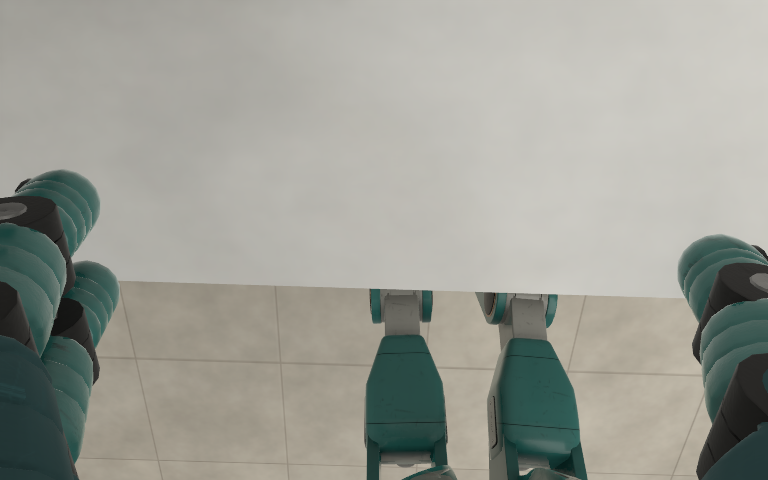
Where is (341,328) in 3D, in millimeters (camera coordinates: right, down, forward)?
(-114, 237, 1461)

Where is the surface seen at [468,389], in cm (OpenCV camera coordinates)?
(24.0, 42.5, 155.4)

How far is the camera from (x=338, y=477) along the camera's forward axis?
1.723m

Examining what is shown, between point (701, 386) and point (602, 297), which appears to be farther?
point (701, 386)

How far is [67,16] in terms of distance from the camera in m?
0.255

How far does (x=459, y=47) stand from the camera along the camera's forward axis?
0.851ft

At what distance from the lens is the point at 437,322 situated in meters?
1.450

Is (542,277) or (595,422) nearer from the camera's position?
(542,277)

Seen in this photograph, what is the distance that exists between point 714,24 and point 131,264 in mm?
326

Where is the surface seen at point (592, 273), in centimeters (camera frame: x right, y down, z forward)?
(12.0, 1.9, 31.5)

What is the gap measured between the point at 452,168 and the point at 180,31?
148 millimetres

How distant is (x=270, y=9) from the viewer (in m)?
0.253

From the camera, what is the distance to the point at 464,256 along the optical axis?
1.020ft

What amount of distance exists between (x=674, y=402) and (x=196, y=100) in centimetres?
168.3

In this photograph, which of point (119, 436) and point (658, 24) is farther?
point (119, 436)

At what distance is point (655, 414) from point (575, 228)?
1547mm

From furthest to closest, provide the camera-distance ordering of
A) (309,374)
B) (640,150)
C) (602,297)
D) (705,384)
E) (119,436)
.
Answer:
(119,436)
(309,374)
(602,297)
(640,150)
(705,384)

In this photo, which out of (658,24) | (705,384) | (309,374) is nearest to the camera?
(705,384)

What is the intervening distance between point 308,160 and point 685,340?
1490 mm

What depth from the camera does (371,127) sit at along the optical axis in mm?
277

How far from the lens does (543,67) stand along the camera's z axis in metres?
0.263

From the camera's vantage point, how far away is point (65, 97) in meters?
0.272

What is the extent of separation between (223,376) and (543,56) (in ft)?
4.798
